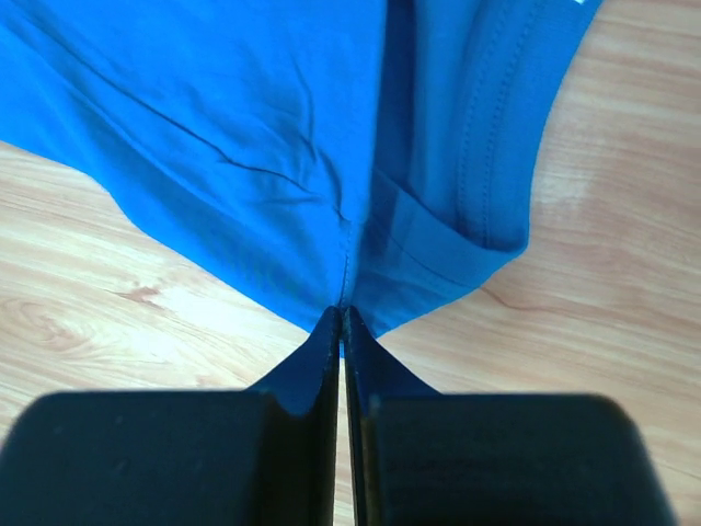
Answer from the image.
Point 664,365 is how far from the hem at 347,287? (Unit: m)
Roughly 0.120 m in a straight line.
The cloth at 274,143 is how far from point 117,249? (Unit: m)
Roughly 0.095 m in a straight line.
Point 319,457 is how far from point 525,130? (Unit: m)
Roughly 0.113 m in a straight line.
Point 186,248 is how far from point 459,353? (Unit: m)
Roughly 0.118 m in a straight line.
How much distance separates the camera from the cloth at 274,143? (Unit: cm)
The camera is 14.5 cm from the cloth at 274,143.
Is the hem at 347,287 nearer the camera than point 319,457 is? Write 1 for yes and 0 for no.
0
